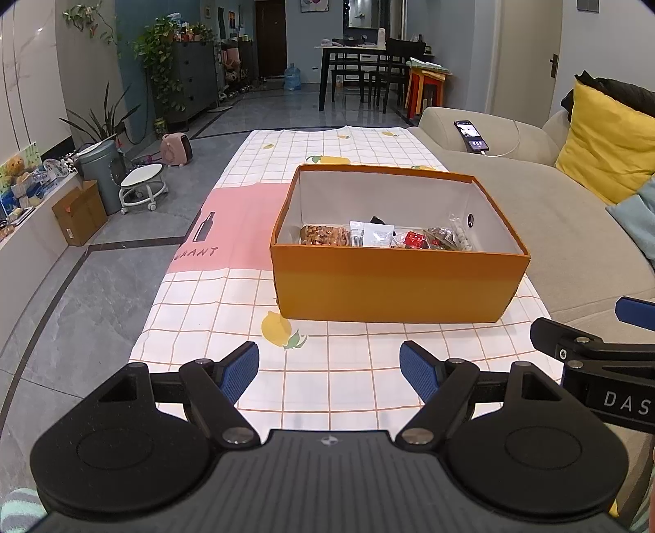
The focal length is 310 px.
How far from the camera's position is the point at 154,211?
1.393 m

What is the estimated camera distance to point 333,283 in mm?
332

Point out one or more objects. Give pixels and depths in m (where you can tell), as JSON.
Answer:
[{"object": "clear pack", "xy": [458, 235]}, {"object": "nut-filled pack", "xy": [325, 234], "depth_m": 0.471}, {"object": "table", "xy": [327, 381], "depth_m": 0.316}, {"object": "orange box", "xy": [392, 282], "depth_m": 0.327}, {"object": "red pack", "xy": [416, 239], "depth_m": 0.423}, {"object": "white pack", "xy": [375, 234], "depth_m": 0.417}]

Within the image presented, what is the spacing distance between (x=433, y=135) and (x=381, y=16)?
447.9cm

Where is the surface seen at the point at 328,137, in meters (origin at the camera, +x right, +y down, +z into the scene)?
(0.000, -0.441, 0.924)

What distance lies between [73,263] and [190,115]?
2.232 metres

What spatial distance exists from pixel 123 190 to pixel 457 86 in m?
2.689

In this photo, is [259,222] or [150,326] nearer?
[150,326]

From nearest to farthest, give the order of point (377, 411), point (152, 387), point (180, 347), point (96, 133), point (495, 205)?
point (152, 387)
point (377, 411)
point (180, 347)
point (495, 205)
point (96, 133)

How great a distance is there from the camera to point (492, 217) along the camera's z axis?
0.393 meters

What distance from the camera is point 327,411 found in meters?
0.290

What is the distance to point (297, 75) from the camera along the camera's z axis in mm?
4136

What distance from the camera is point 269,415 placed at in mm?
285

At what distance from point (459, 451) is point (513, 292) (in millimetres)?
343

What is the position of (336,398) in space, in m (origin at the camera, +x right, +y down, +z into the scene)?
(0.008, 0.130, 0.301)

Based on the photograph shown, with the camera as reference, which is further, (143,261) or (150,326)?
(143,261)

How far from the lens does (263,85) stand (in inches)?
180.49

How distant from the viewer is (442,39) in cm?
221.7
